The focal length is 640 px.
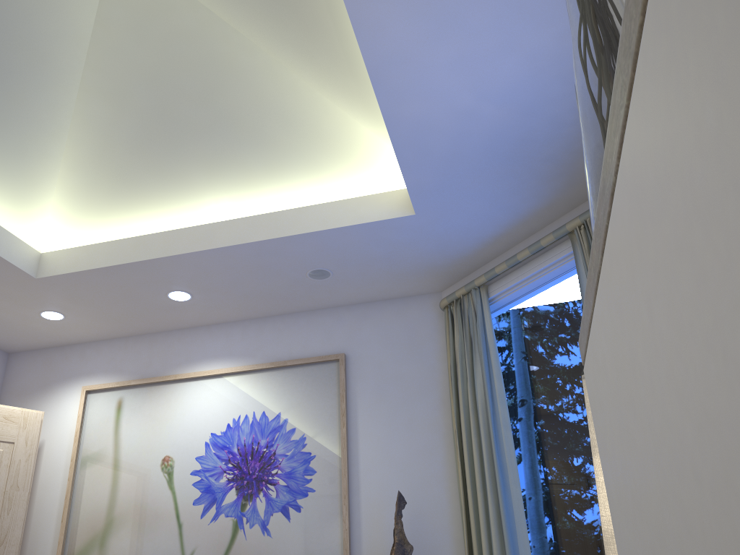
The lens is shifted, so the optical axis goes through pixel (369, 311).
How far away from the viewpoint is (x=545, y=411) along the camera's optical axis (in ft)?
9.57

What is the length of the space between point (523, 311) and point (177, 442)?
206 cm

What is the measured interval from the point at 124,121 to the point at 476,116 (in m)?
1.72

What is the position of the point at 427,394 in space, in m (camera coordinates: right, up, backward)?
(0.31, -0.44, -3.42)

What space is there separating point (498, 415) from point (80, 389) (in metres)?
2.59

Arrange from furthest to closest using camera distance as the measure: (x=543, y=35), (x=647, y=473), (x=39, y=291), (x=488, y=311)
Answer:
(x=39, y=291) > (x=488, y=311) > (x=543, y=35) > (x=647, y=473)

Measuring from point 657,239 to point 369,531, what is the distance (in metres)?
3.15

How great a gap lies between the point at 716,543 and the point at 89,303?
3754 millimetres

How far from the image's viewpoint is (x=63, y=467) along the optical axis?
378 cm

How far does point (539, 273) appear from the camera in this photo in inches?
119

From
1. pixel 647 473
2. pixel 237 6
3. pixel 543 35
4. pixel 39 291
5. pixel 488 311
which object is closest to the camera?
pixel 647 473

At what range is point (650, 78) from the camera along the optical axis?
0.24m

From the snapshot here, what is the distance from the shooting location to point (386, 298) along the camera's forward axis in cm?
369

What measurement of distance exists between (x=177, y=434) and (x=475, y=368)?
1761 mm

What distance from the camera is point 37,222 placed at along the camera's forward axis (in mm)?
3358

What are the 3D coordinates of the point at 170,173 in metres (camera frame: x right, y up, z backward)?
(-0.98, 0.68, -3.17)

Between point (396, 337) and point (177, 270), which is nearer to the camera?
point (177, 270)

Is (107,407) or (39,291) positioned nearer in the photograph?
(39,291)

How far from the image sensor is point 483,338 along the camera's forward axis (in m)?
3.16

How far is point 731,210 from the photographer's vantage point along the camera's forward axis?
18 cm

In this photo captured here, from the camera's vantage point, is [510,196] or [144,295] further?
[144,295]

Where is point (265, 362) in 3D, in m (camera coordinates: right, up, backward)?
(-0.61, -0.29, -3.73)

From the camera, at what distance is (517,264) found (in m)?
3.07
